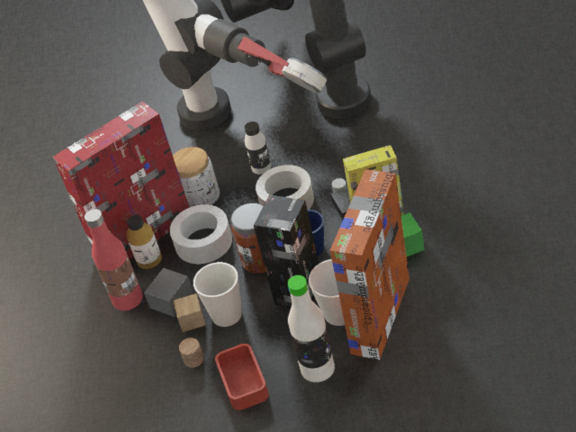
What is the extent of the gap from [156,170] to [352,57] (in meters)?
0.49

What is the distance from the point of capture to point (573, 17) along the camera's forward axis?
2474 mm

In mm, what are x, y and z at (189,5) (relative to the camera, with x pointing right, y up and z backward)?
(-204, 436, -2258)

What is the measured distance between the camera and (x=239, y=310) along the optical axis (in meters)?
2.00

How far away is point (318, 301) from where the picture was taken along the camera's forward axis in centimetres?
192.5

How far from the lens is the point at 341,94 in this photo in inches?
91.95

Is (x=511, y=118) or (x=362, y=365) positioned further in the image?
(x=511, y=118)

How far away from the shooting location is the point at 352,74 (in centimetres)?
231.3

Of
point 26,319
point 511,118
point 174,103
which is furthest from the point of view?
point 174,103

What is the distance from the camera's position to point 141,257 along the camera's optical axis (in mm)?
2119

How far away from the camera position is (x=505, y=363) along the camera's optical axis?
1.85m

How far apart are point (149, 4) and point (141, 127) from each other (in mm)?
346

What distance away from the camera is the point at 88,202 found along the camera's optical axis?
202.6 centimetres

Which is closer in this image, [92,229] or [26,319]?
[92,229]

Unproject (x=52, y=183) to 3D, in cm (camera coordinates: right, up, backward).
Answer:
(-51.2, 7.1, -236.9)

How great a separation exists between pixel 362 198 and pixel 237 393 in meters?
0.41

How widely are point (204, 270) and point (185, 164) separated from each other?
284 millimetres
